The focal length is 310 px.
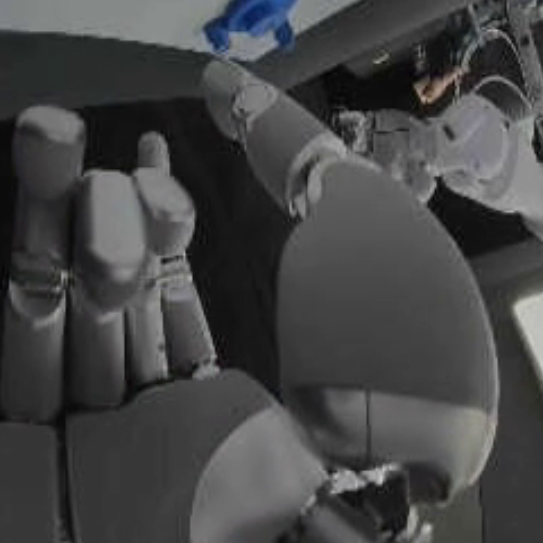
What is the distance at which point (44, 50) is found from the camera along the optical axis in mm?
136

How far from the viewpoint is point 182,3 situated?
16.4 cm

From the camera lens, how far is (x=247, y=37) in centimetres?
27.9

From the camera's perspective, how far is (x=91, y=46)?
6.37 inches

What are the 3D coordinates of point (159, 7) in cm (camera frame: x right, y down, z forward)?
(-7.1, -13.7, 15.8)

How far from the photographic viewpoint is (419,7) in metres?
0.436

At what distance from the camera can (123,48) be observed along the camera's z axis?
188 mm

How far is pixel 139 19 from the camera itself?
15.7cm

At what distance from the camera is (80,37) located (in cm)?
14.4

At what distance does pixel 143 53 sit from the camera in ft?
0.703
